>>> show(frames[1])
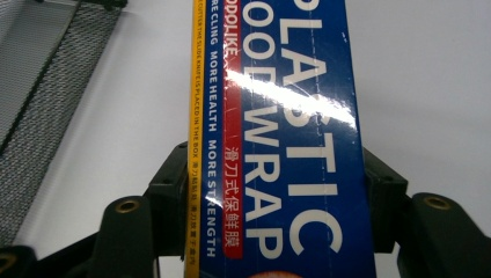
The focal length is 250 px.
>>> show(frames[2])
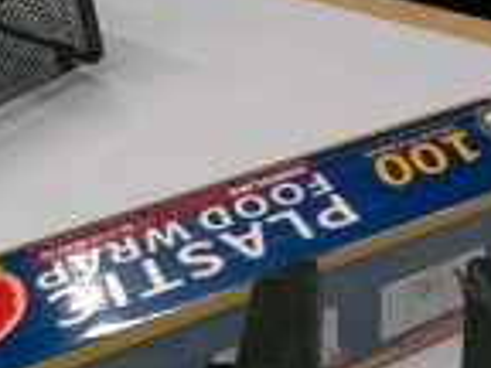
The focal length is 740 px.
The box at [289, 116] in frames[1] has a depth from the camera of three inches.
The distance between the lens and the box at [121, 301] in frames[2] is seven inches.
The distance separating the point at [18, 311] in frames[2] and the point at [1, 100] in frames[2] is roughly nine inches.
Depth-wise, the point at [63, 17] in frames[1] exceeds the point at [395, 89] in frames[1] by three inches.
